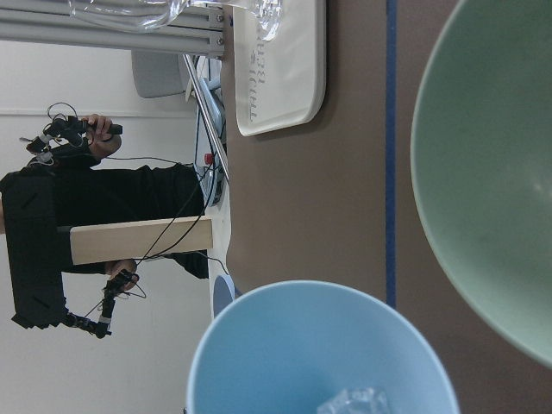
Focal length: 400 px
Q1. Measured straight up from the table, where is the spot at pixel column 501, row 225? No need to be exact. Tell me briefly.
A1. Its height is 3 cm.

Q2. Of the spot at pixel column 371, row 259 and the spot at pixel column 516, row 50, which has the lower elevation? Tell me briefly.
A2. The spot at pixel column 371, row 259 is lower.

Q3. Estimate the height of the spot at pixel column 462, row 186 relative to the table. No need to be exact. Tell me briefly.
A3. Its height is 4 cm.

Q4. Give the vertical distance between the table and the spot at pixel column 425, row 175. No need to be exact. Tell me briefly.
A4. Its height is 6 cm.

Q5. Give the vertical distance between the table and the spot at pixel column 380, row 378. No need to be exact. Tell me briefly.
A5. Its height is 7 cm.

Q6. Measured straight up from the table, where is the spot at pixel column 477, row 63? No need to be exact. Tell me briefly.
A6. Its height is 4 cm.

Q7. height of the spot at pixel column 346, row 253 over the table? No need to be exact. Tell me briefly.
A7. It's 0 cm up.

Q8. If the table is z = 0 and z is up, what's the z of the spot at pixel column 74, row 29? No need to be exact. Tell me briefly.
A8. Its height is 20 cm.

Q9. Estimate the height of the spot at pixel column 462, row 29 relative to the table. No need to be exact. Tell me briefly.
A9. Its height is 5 cm.

